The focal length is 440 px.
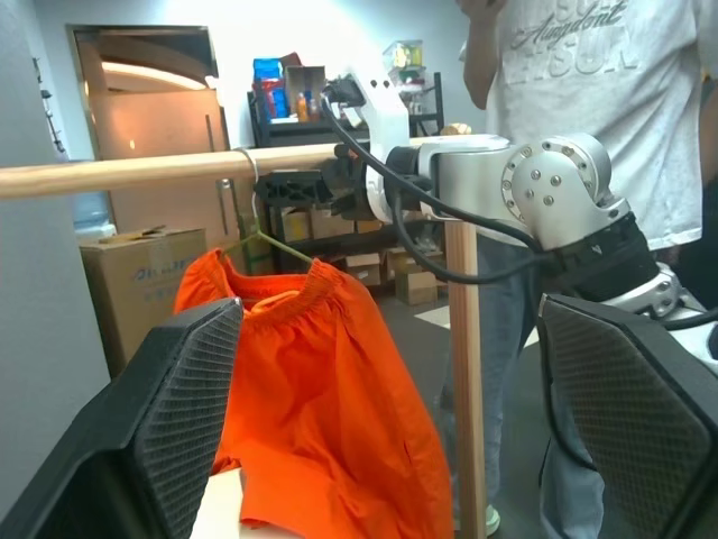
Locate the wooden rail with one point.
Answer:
(125, 171)

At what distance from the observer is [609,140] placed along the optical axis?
80.6 cm

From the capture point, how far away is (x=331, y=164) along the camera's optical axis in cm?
36.5

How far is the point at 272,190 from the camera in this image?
401 millimetres

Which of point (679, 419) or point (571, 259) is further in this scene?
point (571, 259)

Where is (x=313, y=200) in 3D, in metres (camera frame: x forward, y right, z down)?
(0.381, -0.039, -0.060)

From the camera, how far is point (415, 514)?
37.2 cm

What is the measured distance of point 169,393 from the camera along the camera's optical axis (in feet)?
0.22

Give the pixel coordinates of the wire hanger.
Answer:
(258, 230)

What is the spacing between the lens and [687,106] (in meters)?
0.79

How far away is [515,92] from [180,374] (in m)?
0.95

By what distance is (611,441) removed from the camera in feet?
0.26

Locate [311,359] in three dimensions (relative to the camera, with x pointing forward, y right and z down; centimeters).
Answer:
(44.1, -4.8, 8.9)

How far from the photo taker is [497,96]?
35.67 inches

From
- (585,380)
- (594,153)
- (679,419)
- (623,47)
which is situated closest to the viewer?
(679,419)

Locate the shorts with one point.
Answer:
[320,393]

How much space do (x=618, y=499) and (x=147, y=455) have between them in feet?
0.26

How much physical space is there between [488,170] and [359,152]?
0.278 ft

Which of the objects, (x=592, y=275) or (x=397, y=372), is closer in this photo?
(x=592, y=275)

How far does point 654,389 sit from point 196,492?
0.251 ft
